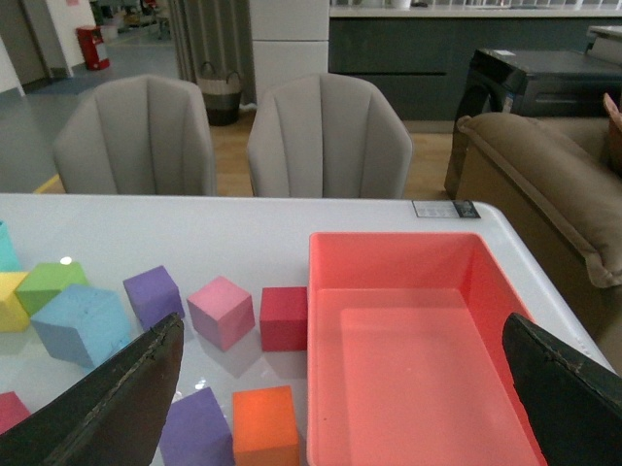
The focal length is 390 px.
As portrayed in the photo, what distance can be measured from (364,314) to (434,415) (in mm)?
172

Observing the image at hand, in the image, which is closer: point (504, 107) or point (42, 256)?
point (42, 256)

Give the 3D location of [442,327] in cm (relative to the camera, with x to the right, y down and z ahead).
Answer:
(19.1, 13.1, 56.0)

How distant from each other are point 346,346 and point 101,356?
0.306 m

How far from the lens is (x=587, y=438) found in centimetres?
7.4

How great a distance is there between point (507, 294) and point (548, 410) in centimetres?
44.1

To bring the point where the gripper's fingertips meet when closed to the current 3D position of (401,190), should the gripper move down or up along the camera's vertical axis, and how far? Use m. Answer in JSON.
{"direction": "up", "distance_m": 0.162}

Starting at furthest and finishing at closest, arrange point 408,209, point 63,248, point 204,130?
point 204,130
point 408,209
point 63,248

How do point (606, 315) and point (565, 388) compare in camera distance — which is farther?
point (606, 315)

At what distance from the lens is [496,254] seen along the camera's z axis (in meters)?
0.726

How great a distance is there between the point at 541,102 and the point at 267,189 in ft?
4.078

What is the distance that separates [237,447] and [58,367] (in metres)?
0.308

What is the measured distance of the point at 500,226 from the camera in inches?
31.73

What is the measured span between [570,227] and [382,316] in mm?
712

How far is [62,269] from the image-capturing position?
560 millimetres

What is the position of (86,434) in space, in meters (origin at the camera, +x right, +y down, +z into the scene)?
(-0.037, 0.033, 0.063)

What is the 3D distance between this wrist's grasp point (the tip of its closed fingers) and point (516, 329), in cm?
4.3

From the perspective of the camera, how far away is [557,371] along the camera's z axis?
0.080m

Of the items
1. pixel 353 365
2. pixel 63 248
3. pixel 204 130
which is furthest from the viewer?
pixel 204 130

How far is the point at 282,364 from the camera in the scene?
50.8 cm

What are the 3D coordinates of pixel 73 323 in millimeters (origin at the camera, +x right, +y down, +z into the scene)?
(-267, 97, 431)

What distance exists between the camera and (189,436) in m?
0.359

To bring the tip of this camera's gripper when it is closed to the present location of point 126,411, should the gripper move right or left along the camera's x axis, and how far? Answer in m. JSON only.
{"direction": "left", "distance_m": 0.044}

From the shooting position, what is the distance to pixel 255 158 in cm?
104.0

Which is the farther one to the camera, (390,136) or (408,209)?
(390,136)

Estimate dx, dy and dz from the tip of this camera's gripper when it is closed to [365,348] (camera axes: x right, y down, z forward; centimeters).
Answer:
(6.6, 12.8, 42.7)

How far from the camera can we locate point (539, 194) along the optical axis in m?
1.120
